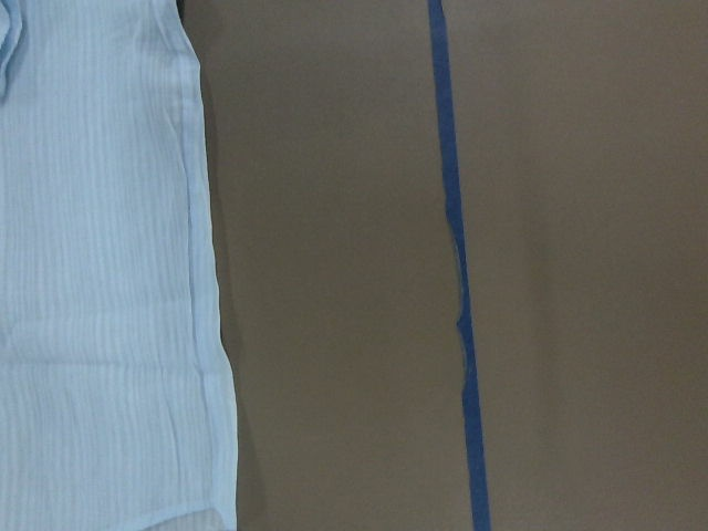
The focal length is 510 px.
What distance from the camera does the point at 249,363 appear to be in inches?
12.02

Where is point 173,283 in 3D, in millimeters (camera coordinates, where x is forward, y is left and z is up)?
(309, 110, -12)

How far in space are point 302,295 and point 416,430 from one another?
0.103 m

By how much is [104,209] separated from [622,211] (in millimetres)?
309

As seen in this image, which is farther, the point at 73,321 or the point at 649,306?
the point at 73,321

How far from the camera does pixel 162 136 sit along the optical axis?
1.027 feet

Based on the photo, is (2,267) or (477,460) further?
(2,267)

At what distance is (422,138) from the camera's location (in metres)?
0.304

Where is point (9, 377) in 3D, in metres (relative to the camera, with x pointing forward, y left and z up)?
(0.313, 0.213, -0.070)

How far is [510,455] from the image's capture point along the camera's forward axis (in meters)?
0.291

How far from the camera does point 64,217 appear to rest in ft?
1.038

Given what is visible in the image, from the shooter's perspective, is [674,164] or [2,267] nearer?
[674,164]

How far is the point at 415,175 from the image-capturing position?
30.4cm

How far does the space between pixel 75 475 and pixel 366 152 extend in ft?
0.862

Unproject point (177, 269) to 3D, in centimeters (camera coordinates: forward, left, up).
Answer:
(30.9, 10.7, -0.3)

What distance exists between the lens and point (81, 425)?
1.016ft

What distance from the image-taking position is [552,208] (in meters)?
0.297

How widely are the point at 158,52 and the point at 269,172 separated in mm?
102

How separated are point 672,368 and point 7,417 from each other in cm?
39.5

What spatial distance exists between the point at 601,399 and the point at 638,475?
0.046m

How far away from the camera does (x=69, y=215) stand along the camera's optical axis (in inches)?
12.45
